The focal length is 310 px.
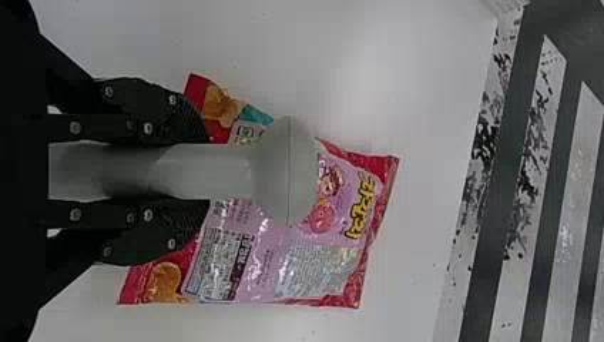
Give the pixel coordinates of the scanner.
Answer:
(285, 171)

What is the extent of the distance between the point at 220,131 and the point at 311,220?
0.109 meters

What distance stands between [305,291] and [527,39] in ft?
8.404

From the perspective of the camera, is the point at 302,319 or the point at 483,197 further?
the point at 483,197

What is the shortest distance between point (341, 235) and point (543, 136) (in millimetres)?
2594

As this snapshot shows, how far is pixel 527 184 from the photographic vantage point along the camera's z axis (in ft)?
6.988

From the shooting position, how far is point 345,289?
0.339 metres

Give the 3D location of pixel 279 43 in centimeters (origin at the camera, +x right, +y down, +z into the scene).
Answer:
(-2.7, -12.8, 31.3)

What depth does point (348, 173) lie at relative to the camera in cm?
30.1

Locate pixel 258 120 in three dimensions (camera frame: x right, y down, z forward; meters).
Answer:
(-0.039, -0.040, 0.252)

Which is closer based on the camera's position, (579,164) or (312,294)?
(312,294)

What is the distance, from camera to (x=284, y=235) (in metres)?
0.265

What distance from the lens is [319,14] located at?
33.8 centimetres

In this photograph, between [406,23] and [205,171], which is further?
[406,23]

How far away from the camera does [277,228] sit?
10.21 inches

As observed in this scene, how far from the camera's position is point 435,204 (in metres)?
0.442

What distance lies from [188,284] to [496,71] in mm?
2204

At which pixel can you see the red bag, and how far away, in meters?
(321, 250), 0.291 meters

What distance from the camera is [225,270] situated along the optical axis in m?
0.239
